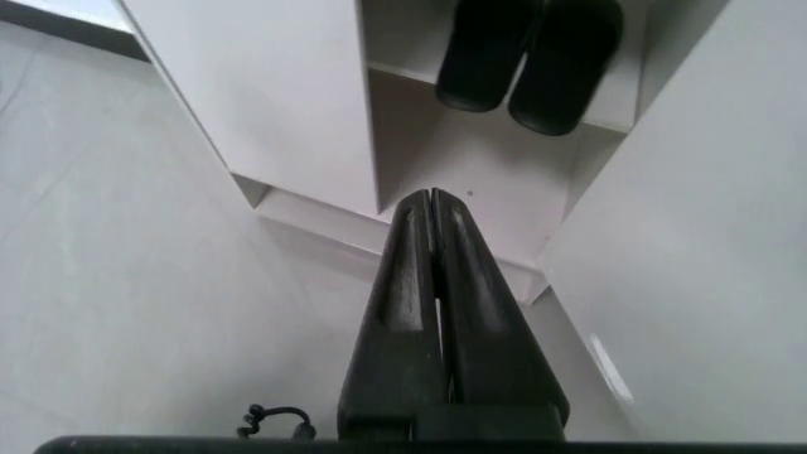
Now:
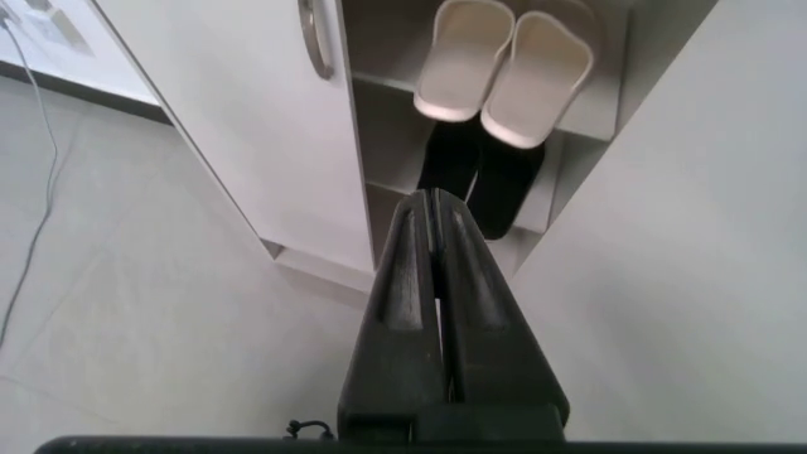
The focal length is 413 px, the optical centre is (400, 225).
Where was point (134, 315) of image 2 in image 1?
[79, 278]
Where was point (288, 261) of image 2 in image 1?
[272, 211]
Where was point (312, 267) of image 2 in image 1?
[299, 221]
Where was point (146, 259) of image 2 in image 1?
[99, 211]
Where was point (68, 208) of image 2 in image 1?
[12, 154]
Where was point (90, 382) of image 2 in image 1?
[17, 359]
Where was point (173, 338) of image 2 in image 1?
[125, 306]
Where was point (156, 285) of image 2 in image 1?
[109, 242]
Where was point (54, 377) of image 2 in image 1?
out of view
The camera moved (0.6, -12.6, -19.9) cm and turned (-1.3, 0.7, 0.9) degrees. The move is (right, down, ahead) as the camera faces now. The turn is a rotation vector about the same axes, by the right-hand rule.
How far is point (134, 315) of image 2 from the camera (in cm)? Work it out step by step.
In image 1: (79, 278)
Lens distortion: small
With the camera's turn undone = (79, 278) rotated by (1.3, -0.7, -0.9) degrees = (73, 274)
Disparity in x = 73 − 134 = -61 px
Pixels from centre = 73 − 400 = -327 px
Depth = (focal length × move right − pixels from centre × move ahead) ÷ disparity = (413 × 0.6 − (-327) × (-19.9)) ÷ (-61) = (247.8 − 6507.3) ÷ (-61) = -6259.5 ÷ (-61) = 102.6 cm
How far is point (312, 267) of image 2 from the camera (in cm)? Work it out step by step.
In image 1: (299, 221)
Lens distortion: small
With the camera's turn undone = (299, 221) rotated by (1.3, -0.7, -0.9) degrees = (293, 213)
Disparity in y = 213 − 267 = -54 px
Pixels from centre = 213 − 225 = -12 px
Depth = (focal length × move down − pixels from centre × move ahead) ÷ disparity = (413 × (-12.6) − (-12) × (-19.9)) ÷ (-54) = (-5203.8 − 238.8) ÷ (-54) = -5442.6 ÷ (-54) = 100.8 cm
